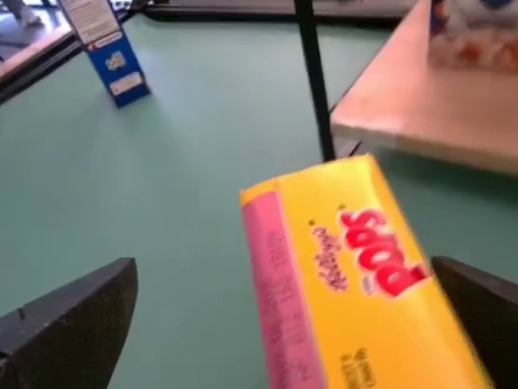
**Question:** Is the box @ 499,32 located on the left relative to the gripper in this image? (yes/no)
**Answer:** no

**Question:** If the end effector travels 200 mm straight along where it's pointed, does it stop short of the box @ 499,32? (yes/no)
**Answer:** no

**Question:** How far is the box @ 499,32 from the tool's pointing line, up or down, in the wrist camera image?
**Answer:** up by 74 mm

